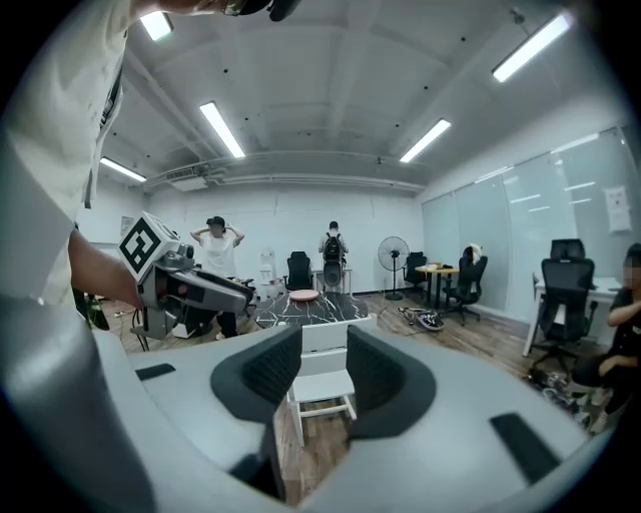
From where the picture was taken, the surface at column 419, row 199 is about 137.9 in away.
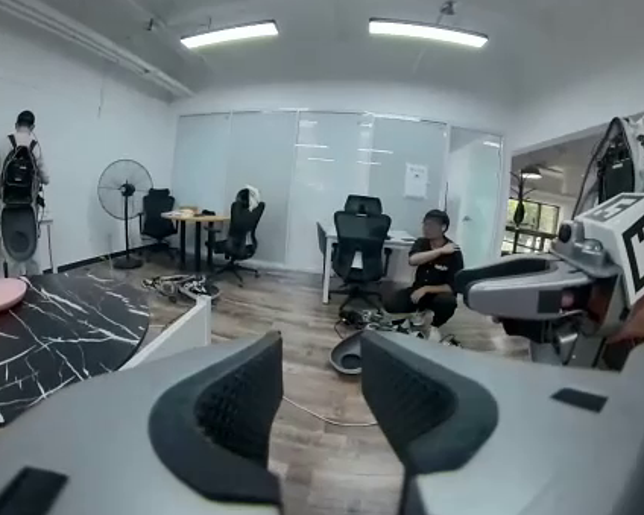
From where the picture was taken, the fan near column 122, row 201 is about 92.0 in away.
